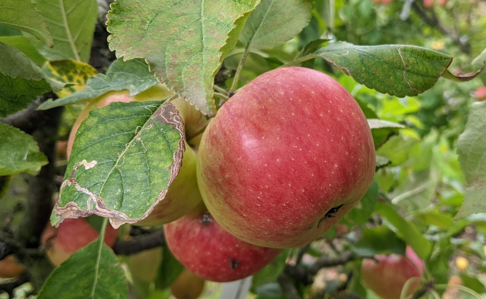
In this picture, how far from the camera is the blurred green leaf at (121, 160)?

around 0.192 meters

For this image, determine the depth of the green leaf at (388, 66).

around 0.224 meters

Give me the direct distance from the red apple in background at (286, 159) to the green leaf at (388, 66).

around 0.067 meters

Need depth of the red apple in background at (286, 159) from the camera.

around 0.200 meters

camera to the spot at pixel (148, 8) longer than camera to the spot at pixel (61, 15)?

no

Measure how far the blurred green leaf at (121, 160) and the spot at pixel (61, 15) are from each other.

around 0.129 meters

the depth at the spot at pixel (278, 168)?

around 0.200 meters

